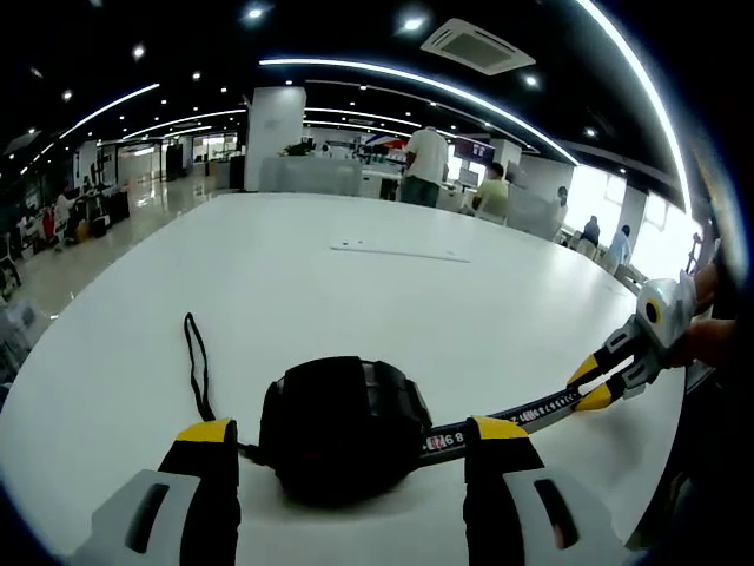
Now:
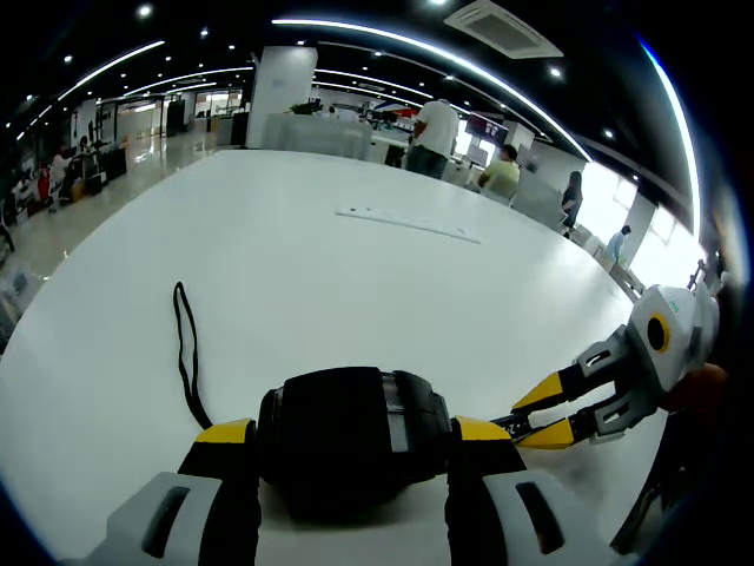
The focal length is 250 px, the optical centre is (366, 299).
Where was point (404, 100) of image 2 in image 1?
[393, 132]
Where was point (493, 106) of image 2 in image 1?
[478, 126]
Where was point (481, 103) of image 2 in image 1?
[466, 125]
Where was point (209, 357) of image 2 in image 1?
[218, 373]
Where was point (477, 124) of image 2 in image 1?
[465, 147]
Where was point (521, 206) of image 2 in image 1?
[515, 223]
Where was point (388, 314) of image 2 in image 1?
[383, 331]
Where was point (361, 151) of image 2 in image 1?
[354, 187]
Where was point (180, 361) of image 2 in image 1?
[192, 377]
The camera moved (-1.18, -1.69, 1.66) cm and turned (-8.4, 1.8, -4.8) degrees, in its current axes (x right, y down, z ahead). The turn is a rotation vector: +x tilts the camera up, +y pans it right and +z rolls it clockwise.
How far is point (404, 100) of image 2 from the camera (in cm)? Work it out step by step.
In image 1: (393, 132)
Lens distortion: too large to triangulate
Depth ≈ 445.6 cm
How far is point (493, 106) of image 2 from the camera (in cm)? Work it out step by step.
In image 1: (478, 126)
Lens distortion: too large to triangulate
Depth ≈ 408.5 cm
